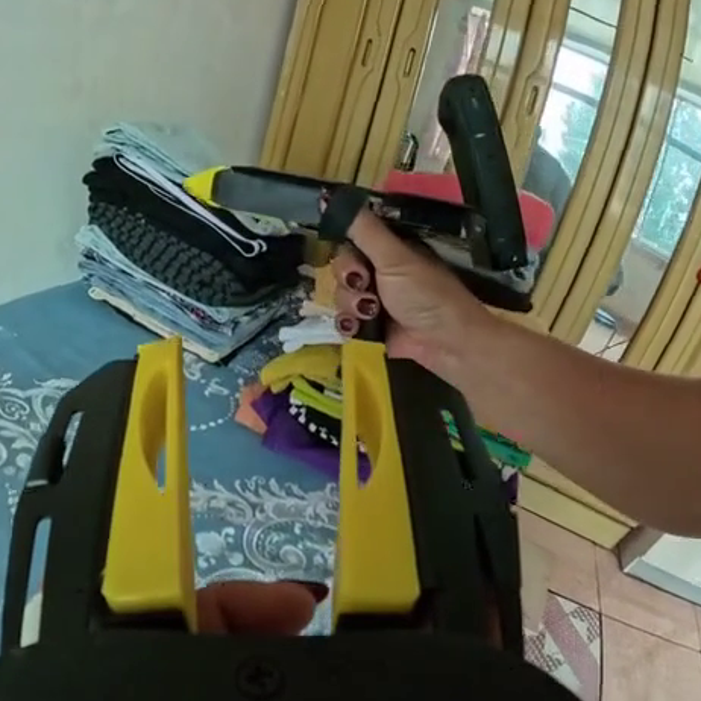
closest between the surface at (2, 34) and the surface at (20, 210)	The surface at (2, 34).
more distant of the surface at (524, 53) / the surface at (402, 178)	The surface at (524, 53).
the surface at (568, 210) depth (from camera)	5 ft.
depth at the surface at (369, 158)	5 ft.
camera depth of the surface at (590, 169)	4 ft.
